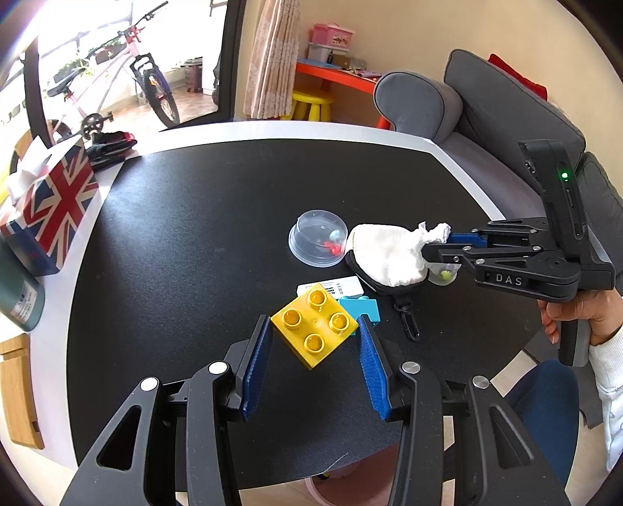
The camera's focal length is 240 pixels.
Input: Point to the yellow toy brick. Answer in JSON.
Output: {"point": [314, 325]}
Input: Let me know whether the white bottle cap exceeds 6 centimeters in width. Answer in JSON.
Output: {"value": null}
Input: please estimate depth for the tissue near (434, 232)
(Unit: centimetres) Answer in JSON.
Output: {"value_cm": 21.2}
